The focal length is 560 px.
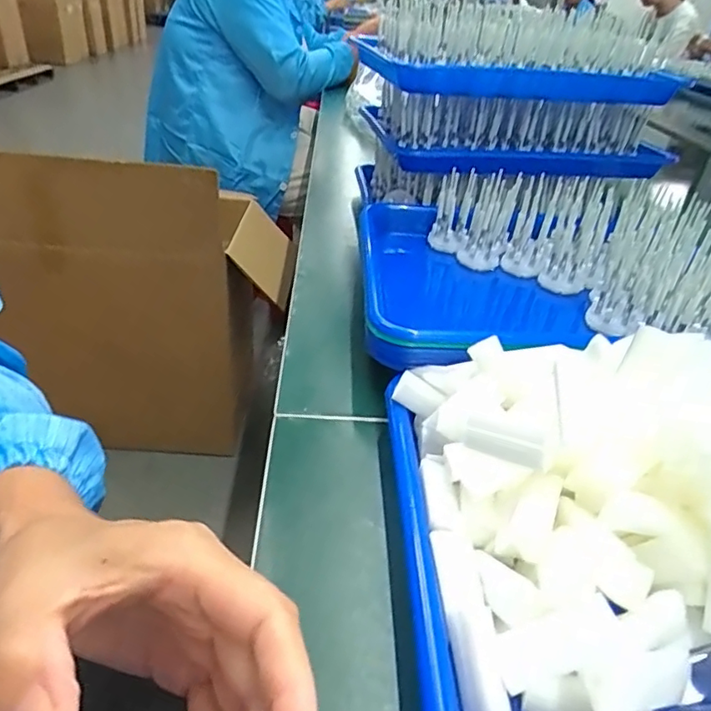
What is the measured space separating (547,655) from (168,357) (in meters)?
1.02

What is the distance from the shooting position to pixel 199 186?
97.2cm

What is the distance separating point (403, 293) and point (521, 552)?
0.40 meters

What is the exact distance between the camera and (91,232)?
1.04 metres

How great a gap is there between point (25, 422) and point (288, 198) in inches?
55.23

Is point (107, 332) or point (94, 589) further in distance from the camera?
point (107, 332)

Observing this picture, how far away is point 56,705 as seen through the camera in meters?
0.13

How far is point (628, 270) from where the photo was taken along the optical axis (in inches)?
18.58

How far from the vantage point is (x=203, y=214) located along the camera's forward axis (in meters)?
1.00

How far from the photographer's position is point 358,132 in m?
1.10

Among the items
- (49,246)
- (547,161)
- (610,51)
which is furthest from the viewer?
(49,246)

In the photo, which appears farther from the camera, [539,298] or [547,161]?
[547,161]

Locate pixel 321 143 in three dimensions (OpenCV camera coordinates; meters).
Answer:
(-0.079, -0.494, 1.306)

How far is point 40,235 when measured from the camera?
103.4 centimetres

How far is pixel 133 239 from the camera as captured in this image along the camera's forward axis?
1040mm

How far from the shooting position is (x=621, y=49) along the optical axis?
25.17 inches

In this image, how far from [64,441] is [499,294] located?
40.2 centimetres

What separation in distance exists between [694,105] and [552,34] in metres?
1.75

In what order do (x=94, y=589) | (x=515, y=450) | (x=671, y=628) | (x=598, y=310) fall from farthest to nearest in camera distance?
1. (x=598, y=310)
2. (x=515, y=450)
3. (x=671, y=628)
4. (x=94, y=589)

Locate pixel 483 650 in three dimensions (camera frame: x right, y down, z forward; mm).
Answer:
(50, 115, 218)

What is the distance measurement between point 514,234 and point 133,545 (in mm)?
457

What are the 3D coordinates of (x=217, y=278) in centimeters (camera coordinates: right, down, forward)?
(-26.3, -14.7, 106.5)

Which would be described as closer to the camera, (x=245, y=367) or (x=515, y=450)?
(x=515, y=450)
